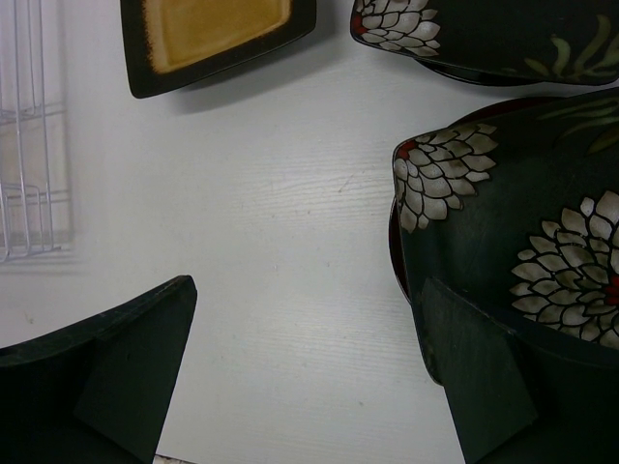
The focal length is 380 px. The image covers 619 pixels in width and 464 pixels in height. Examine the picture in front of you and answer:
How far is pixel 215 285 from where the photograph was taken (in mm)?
395

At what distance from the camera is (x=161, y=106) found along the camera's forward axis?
16.31 inches

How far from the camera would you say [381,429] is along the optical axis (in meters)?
0.337

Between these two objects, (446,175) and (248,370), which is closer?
(446,175)

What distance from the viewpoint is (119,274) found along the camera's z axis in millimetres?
440

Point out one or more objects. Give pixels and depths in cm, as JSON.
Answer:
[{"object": "black square plate", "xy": [217, 34], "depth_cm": 35.3}]

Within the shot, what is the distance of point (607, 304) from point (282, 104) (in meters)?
0.304

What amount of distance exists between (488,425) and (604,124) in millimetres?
251

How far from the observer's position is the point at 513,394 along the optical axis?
0.082 metres

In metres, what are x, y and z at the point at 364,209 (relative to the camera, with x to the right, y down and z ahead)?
(0.052, -0.019, 0.339)

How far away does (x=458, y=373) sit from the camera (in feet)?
0.369

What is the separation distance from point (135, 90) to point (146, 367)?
327 mm

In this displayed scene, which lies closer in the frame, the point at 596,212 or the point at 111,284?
the point at 596,212

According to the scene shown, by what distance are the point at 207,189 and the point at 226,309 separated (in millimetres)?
125

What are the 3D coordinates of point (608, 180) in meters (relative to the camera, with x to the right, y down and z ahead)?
(0.205, -0.034, 0.255)

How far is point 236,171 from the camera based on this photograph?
0.383 m

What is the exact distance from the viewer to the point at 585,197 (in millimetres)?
261

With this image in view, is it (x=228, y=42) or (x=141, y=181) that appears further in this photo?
(x=141, y=181)
